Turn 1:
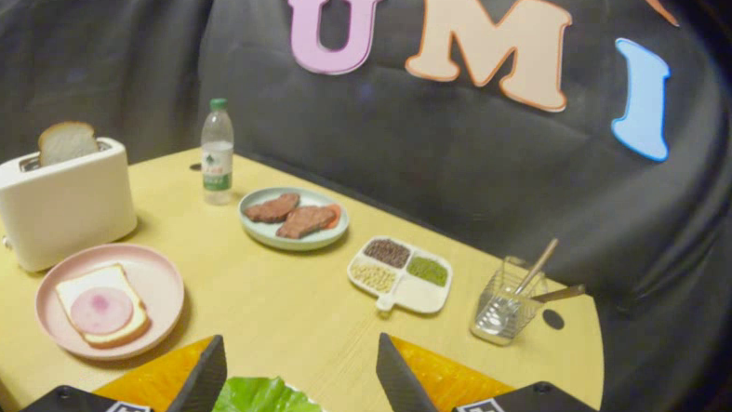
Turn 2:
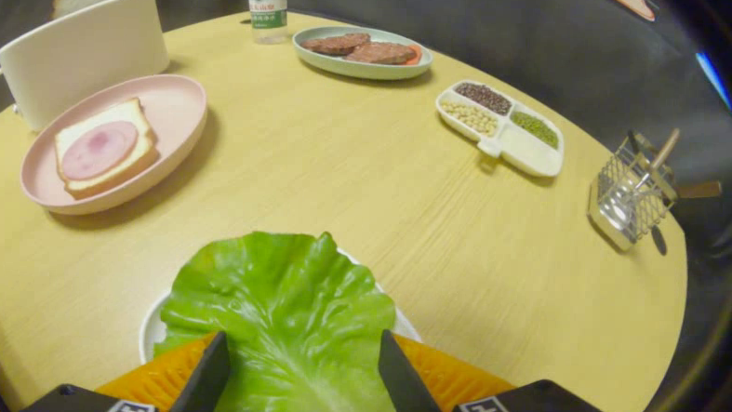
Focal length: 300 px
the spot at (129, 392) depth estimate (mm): 60
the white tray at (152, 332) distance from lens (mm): 130
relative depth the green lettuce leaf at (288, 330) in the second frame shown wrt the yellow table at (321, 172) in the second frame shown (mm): -119
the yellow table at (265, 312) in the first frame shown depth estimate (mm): 355
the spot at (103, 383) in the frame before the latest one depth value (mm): 176
